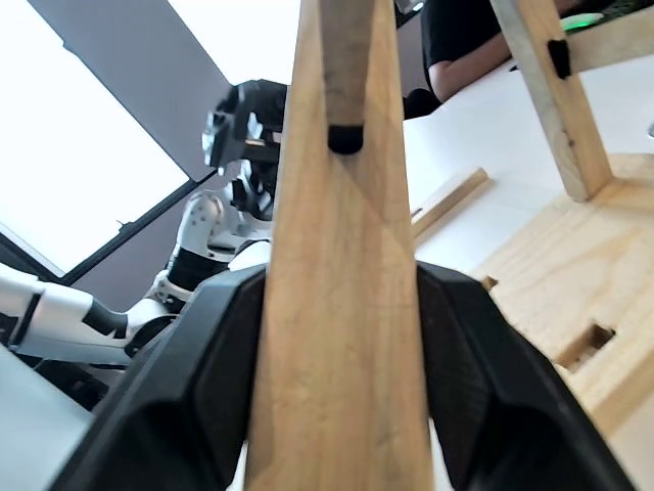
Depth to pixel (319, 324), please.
about 79mm
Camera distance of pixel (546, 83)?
about 232mm
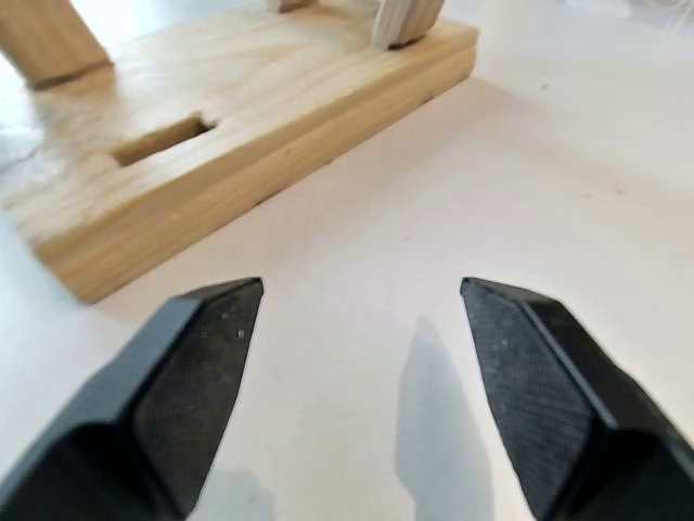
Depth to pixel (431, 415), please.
about 89mm
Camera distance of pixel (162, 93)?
about 140mm
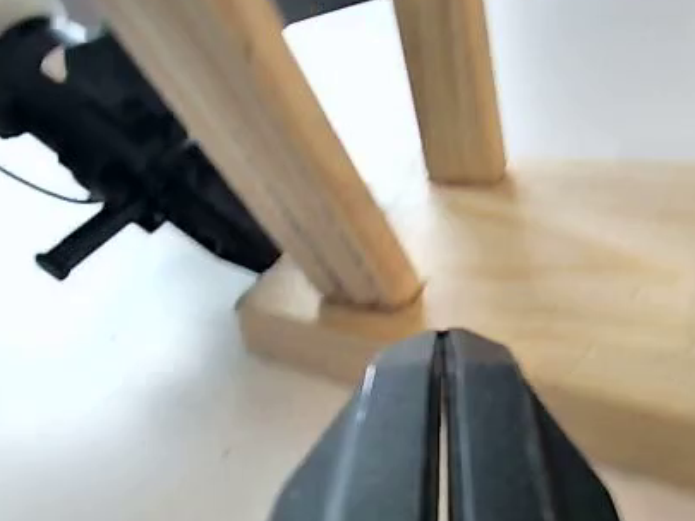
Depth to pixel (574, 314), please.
about 162mm
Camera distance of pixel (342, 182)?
about 159mm
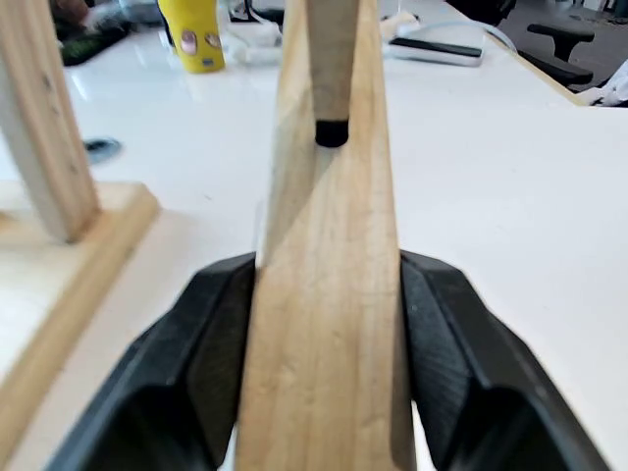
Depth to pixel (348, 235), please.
about 88mm
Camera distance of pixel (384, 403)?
about 69mm
